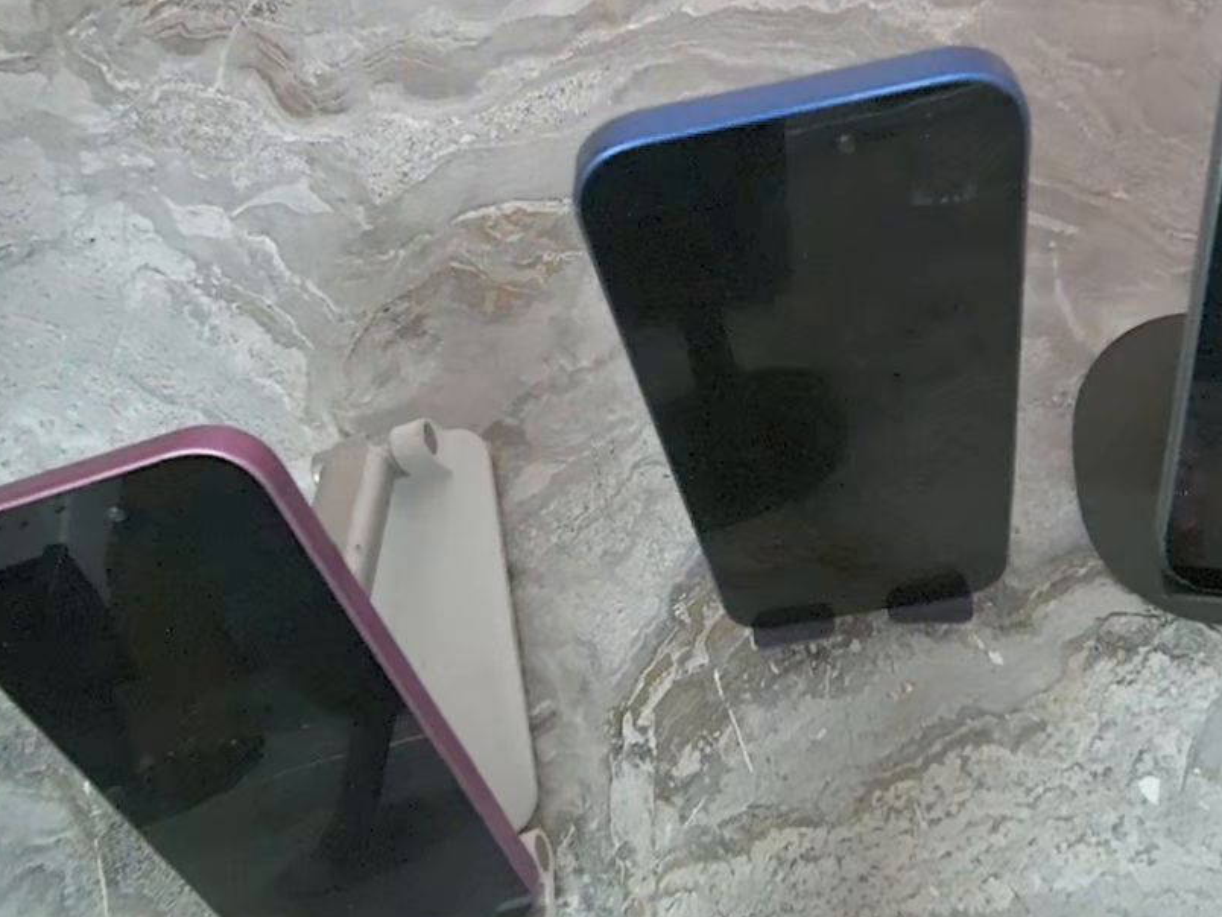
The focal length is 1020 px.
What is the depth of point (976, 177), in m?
0.160
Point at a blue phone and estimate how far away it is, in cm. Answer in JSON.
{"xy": [797, 216], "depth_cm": 16.2}
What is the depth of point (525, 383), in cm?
32.1
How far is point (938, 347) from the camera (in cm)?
18.8
